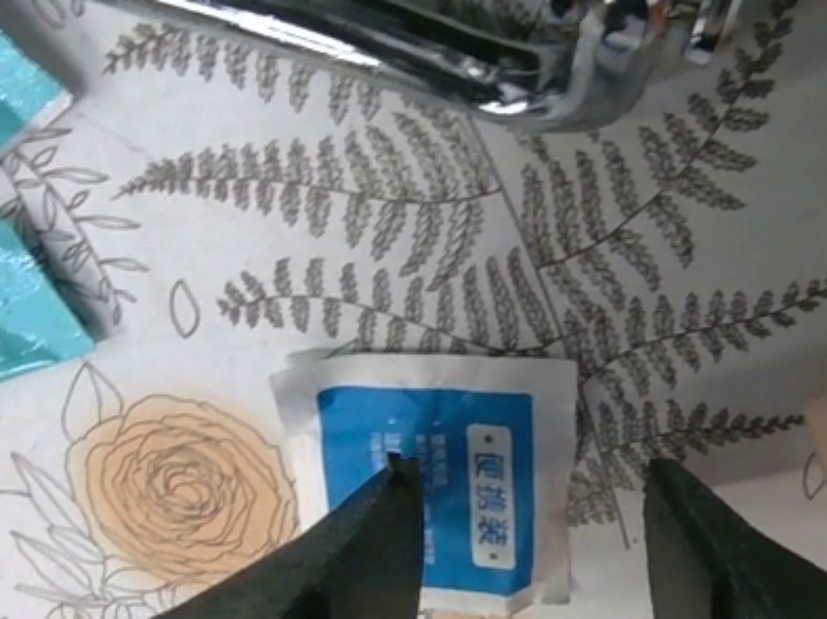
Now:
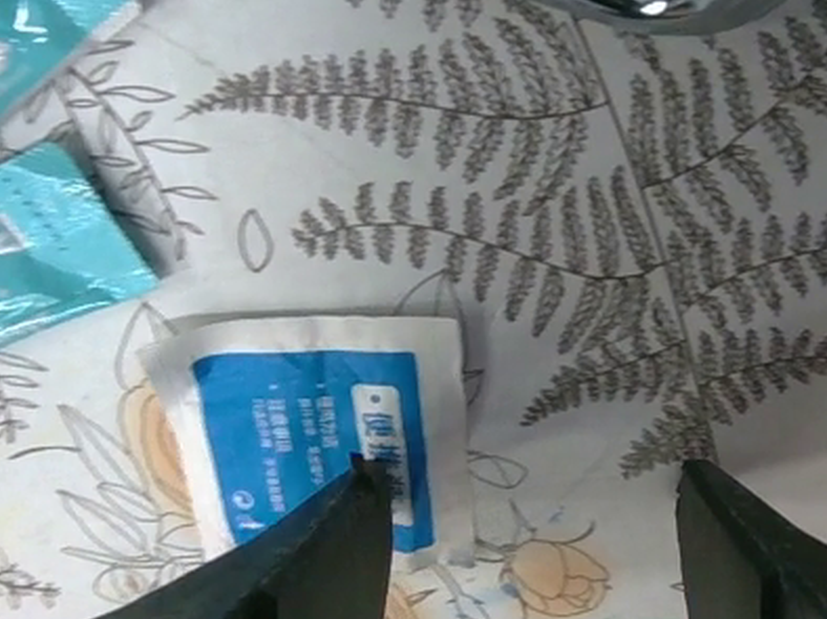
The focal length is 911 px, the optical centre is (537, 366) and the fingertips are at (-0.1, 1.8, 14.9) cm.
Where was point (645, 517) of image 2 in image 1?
[555, 575]
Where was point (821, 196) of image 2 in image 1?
[708, 278]
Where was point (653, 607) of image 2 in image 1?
out of view
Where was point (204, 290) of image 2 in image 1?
[139, 352]
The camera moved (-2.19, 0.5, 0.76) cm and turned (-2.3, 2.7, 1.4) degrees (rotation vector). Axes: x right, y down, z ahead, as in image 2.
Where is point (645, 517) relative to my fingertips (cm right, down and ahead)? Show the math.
In image 1: (555, 575)
Lens distortion: small
With the camera's turn undone = (555, 575) rotated by (2.3, -2.7, -1.4) degrees = (517, 537)
Disparity in x = 517 − 645 = -128 px
Pixels from centre = 517 − 537 = -20 px
Depth = (focal length × move right − pixels from centre × move ahead) ÷ disparity = (911 × (-2.19) − (-20) × 0.76) ÷ (-128) = (-1995.09 − (-15.2)) ÷ (-128) = -1979.89 ÷ (-128) = 15.5 cm
Right of the camera = (x − centre x) × depth ÷ focal length = (645 − 537) × 15.5 ÷ 911 = 1.8 cm
Down from the camera = (y − centre y) × depth ÷ focal length = (517 − 366) × 15.5 ÷ 911 = 2.6 cm
From the fingertips = (right, down, depth) − fingertips = (1.8, 2.6, 15.5) − (-0.1, 1.8, 14.9) = (1.9, 0.8, 0.6) cm
Between the fingers? yes
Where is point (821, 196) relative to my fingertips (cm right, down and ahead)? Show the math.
In image 1: (708, 278)
Lens distortion: small
With the camera's turn undone = (708, 278) rotated by (2.3, -2.7, -1.4) degrees = (662, 238)
Disparity in x = 662 − 821 = -159 px
Pixels from centre = 662 − 537 = 125 px
Depth = (focal length × move right − pixels from centre × move ahead) ÷ disparity = (911 × (-2.19) − 125 × 0.76) ÷ (-159) = (-1995.09 − 95) ÷ (-159) = -2090.09 ÷ (-159) = 13.1 cm
Right of the camera = (x − centre x) × depth ÷ focal length = (821 − 537) × 13.1 ÷ 911 = 4.1 cm
Down from the camera = (y − centre y) × depth ÷ focal length = (196 − 366) × 13.1 ÷ 911 = -2.4 cm
From the fingertips = (right, down, depth) − fingertips = (4.1, -2.4, 13.1) − (-0.1, 1.8, 14.9) = (4.2, -4.2, -1.8) cm
Between the fingers? no
